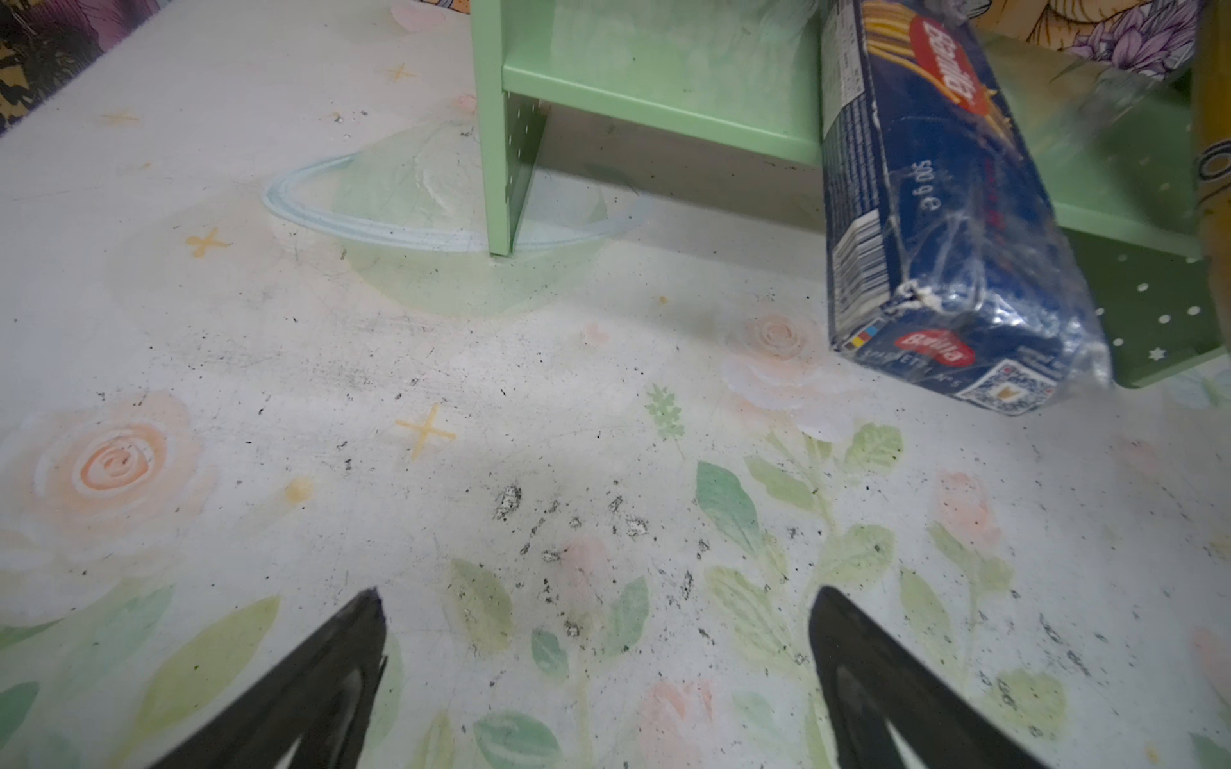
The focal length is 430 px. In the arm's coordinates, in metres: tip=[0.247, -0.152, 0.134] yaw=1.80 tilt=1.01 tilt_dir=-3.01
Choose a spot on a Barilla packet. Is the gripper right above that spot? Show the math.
Barilla packet: pixel (959, 292)
Going straight down, the gripper lands at: (563, 632)
Offset right in the image: about 0.101 m
Offset up in the image: about 0.077 m
Image right, in the arm's axes = (cos(yaw), sin(yaw)) = (cos(1.80), sin(1.80)) = (-0.227, 0.974)
Image up, in the arm's axes = (-sin(yaw), cos(yaw)) = (-0.974, -0.227)
Move = offset right * image right + offset up * image up = 0.101 * (-0.227, 0.974) + 0.077 * (-0.974, -0.227) = (-0.098, 0.081) m
New position = tip + move = (0.247, -0.152) + (-0.098, 0.081) = (0.149, -0.071) m
Length of the move = sqrt((-0.098)^2 + 0.081^2) = 0.127 m
Lined up (within 0.02 m)? 0.127 >= 0.02, so no
